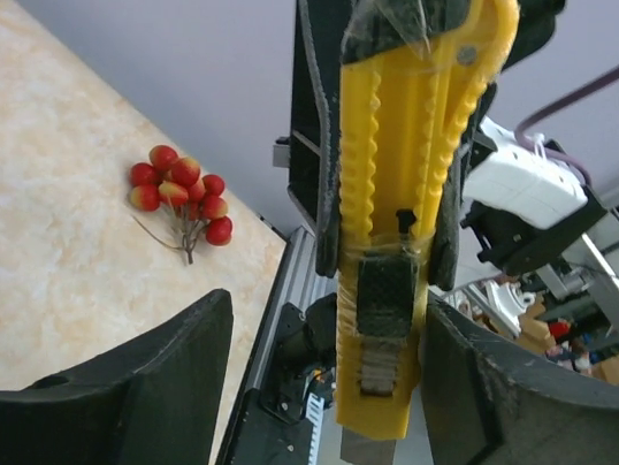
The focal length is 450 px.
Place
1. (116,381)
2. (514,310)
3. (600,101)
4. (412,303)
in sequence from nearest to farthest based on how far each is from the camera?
(116,381)
(412,303)
(600,101)
(514,310)

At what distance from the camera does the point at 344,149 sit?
0.323ft

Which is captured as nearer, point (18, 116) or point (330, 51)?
point (330, 51)

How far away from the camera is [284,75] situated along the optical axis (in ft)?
2.455

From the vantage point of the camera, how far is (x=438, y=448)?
0.364 feet

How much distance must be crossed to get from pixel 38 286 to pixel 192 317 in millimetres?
444

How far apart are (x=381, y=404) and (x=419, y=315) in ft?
0.100

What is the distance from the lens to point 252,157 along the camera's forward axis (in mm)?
844

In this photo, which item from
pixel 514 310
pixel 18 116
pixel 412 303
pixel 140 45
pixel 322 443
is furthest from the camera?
pixel 514 310

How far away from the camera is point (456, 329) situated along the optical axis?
103 millimetres

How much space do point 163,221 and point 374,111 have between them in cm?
60.5

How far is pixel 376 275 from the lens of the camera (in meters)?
0.103

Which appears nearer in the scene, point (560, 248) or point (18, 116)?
point (560, 248)

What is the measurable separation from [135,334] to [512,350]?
509 millimetres

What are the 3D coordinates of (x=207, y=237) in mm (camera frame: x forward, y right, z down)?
(667, -150, 8)

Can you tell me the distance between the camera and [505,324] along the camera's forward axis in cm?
145.9

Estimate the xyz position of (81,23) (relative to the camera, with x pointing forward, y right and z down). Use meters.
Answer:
(0.745, -0.376, -0.344)

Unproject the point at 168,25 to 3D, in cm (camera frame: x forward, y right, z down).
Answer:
(72.9, -22.7, -33.3)

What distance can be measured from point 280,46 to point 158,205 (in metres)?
0.320

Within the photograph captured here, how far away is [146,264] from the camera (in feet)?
1.943

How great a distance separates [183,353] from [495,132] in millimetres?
316

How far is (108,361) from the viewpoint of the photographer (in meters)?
0.086

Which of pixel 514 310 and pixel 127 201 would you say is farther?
pixel 514 310
